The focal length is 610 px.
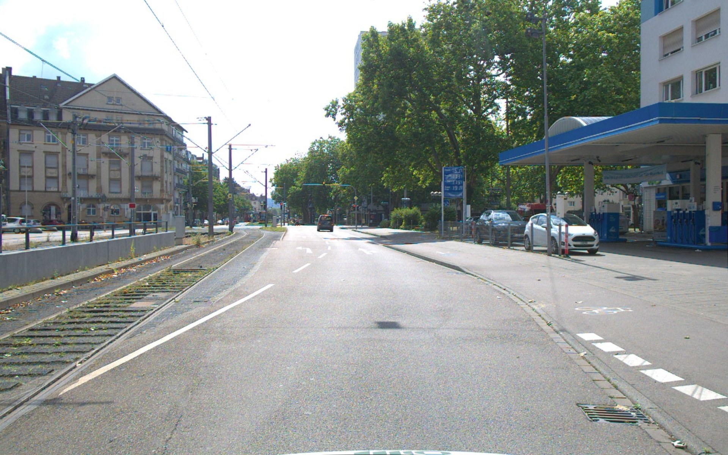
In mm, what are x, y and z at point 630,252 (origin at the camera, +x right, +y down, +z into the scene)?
(9750, 1018, 22910)

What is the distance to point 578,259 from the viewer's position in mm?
19449

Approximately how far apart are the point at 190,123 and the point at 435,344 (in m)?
34.5

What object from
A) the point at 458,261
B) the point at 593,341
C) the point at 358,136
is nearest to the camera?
the point at 593,341

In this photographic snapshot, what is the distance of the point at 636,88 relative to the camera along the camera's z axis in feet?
157

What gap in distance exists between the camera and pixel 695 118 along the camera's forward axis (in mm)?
20741

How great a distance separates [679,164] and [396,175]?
32.0 metres

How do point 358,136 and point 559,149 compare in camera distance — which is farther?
point 358,136

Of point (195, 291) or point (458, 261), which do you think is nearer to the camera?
point (195, 291)

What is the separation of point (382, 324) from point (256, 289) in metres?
4.75

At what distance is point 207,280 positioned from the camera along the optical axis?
14.6 meters

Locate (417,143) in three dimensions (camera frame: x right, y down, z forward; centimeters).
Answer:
(397, -633, 5097)

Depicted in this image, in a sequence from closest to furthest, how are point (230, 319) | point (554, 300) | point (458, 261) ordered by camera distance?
point (230, 319)
point (554, 300)
point (458, 261)

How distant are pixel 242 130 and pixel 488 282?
27.6 meters

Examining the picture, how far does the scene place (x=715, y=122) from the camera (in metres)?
20.8

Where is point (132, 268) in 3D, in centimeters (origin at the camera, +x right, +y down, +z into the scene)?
(-684, 122, 1761)

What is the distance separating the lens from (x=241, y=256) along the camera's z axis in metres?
23.1

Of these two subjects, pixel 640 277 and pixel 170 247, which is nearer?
pixel 640 277

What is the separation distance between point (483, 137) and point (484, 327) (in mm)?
44395

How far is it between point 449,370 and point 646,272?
10563mm

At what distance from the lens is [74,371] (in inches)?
241

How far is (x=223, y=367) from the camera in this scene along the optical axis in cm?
644

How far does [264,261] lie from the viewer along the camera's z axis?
2028 centimetres
